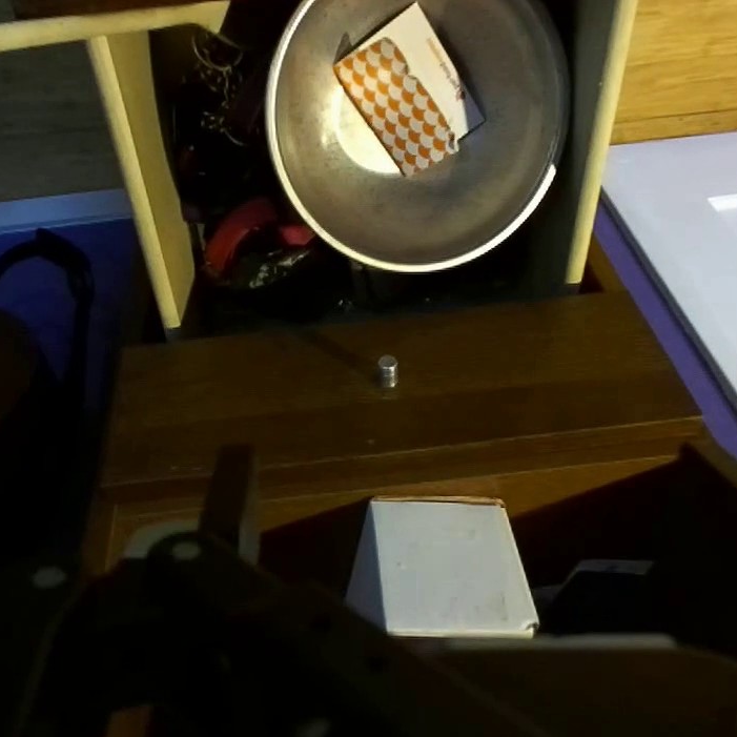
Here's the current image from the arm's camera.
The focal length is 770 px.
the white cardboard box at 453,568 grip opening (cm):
9.8
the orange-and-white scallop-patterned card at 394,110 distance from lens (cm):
53.0
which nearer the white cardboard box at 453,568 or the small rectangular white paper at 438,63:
white cardboard box
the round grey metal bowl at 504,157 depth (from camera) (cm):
53.0
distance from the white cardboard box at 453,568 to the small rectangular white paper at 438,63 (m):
0.336
